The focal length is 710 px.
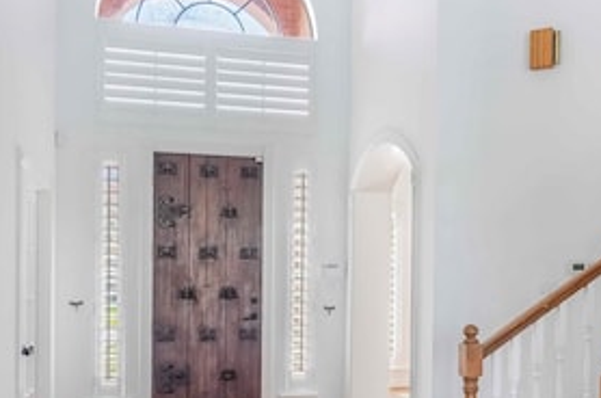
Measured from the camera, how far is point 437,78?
4.15 m

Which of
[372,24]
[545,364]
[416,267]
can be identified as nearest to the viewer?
[545,364]

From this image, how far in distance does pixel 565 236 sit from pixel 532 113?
73cm

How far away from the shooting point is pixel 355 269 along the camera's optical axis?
18.0ft

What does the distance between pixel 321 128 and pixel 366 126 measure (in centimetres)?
49

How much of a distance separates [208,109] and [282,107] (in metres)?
0.57

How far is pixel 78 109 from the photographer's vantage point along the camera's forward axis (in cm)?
543

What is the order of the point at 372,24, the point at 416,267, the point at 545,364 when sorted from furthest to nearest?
1. the point at 372,24
2. the point at 416,267
3. the point at 545,364

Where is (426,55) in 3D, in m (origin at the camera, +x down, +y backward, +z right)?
(-0.85, -4.29, 0.76)

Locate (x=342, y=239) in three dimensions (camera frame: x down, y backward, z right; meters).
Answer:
(0.33, -5.68, 0.35)

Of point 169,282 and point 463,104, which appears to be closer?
point 463,104

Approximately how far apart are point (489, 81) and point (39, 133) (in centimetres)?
281

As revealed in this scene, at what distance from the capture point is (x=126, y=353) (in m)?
5.35

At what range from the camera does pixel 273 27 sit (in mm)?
5970

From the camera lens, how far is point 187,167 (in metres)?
5.54

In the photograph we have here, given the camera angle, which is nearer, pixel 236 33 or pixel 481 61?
pixel 481 61

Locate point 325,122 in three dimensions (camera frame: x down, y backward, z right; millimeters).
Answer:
(-601, -5780, 214)

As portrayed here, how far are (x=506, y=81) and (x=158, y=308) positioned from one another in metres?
3.00

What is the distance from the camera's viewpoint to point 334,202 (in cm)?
570

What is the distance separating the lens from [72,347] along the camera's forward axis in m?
5.26

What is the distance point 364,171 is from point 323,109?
28.6 inches

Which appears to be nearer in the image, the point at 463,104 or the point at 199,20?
the point at 463,104

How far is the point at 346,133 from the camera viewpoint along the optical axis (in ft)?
19.0
